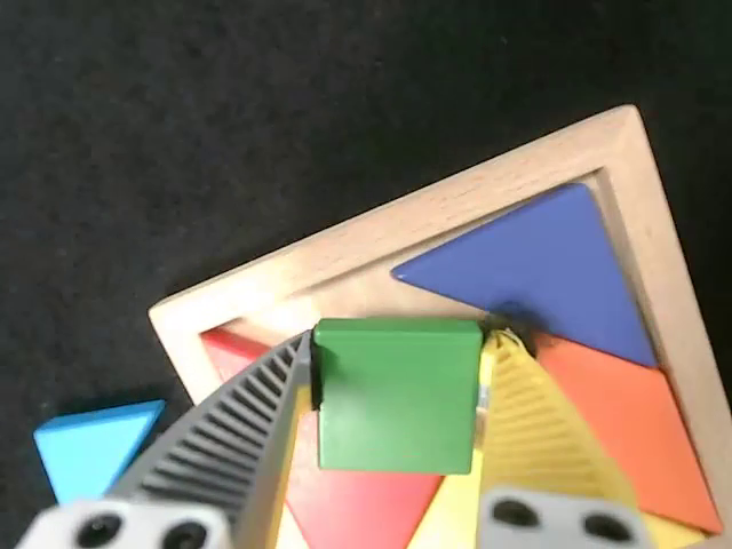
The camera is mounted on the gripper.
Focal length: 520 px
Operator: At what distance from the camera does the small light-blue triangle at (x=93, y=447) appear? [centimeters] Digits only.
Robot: 13.4
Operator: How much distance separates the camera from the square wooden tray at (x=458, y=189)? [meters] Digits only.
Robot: 0.116
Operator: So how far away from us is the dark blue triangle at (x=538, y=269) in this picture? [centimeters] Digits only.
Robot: 11.8
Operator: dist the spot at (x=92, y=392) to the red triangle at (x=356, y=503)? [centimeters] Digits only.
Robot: 7.6
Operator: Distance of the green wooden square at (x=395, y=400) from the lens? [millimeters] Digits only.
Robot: 117
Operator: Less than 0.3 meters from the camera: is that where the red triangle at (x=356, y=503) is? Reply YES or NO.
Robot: YES
